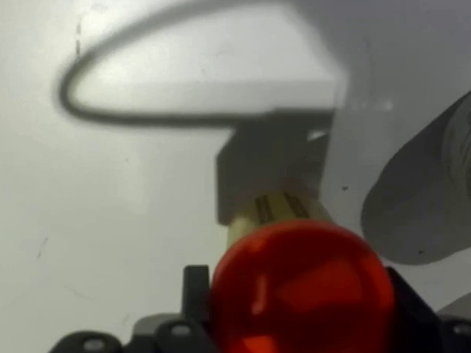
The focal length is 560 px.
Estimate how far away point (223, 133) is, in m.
0.20
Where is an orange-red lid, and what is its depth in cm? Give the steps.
Location: (303, 290)
Edge pixels: (210, 308), (392, 308)
Size in the image = 392 - 210 = 182 px
Physical size ≈ 4.7 cm
Distance = focal length · physical size / size in the image = 560 · 4.7 / 182 = 14.5 cm
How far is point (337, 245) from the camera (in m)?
0.14
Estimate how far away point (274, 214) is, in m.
0.16
